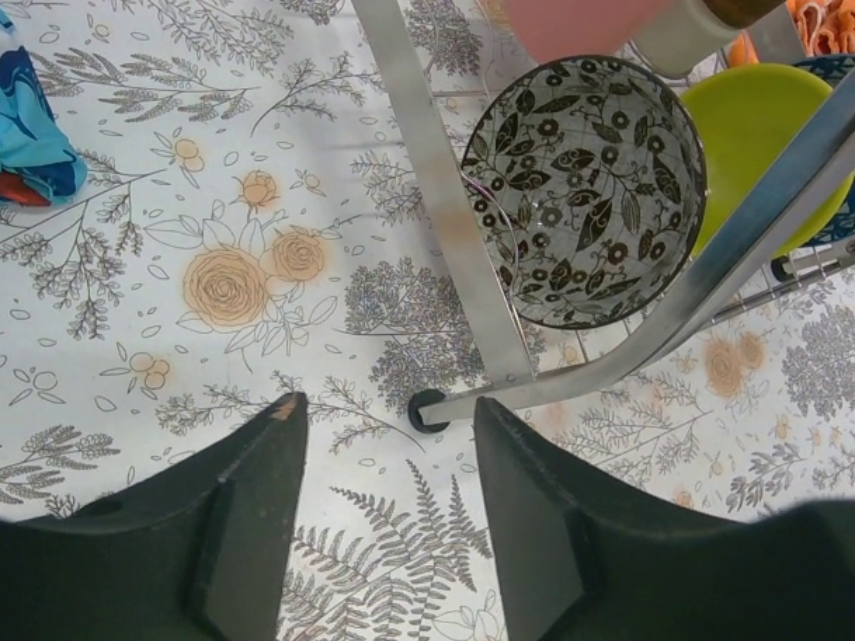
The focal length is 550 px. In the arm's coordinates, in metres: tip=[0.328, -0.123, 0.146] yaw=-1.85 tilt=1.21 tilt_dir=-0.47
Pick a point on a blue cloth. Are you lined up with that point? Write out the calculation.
Blue cloth: pixel (7, 133)
Where the gripper would land if it went straight down: (270, 446)
Error right in the picture ≈ -0.116 m
Error up in the picture ≈ 0.102 m
Picture right, in the arm's axes = (cos(yaw), sin(yaw)) = (cos(-1.85), sin(-1.85)) = (-0.276, -0.961)
Picture up, in the arm's axes = (-sin(yaw), cos(yaw)) = (0.961, -0.276)
Move = error right × picture right + error up × picture up = -0.116 × (-0.276, -0.961) + 0.102 × (0.961, -0.276) = (0.130, 0.083) m
Target = tip + move = (0.328, -0.123) + (0.130, 0.083) = (0.458, -0.040) m
Distance to move = √(0.130² + 0.083²) = 0.154 m
Lined up (within 0.02 m)? 0.154 ≥ 0.02, so no
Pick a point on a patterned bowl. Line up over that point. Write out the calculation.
Patterned bowl: pixel (584, 150)
Where the gripper would land if it went straight down: (270, 446)
Error right in the picture ≈ 0.124 m
Error up in the picture ≈ 0.144 m
Picture right, in the arm's axes = (cos(yaw), sin(yaw)) = (cos(-1.85), sin(-1.85)) = (-0.276, -0.961)
Picture up, in the arm's axes = (-sin(yaw), cos(yaw)) = (0.961, -0.276)
Move = error right × picture right + error up × picture up = 0.124 × (-0.276, -0.961) + 0.144 × (0.961, -0.276) = (0.104, -0.159) m
Target = tip + move = (0.328, -0.123) + (0.104, -0.159) = (0.432, -0.282) m
Distance to move = √(0.104² + (-0.159)²) = 0.190 m
Lined up before the move (within 0.02 m)? 0.190 ≥ 0.02, so no
